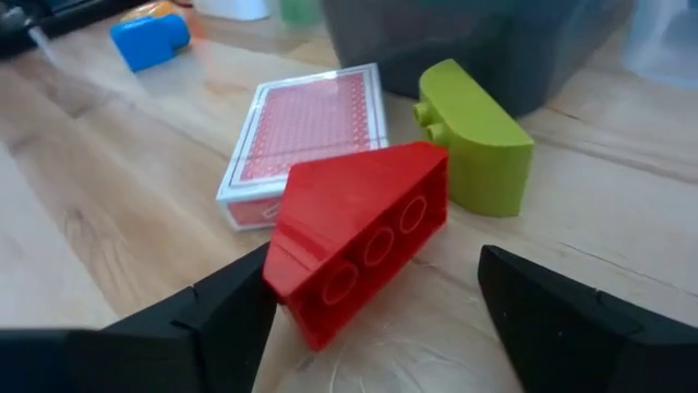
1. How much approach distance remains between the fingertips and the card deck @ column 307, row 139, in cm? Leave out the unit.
3.9
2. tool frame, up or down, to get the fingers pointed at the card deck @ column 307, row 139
up
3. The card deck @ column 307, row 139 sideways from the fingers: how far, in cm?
2.7 left
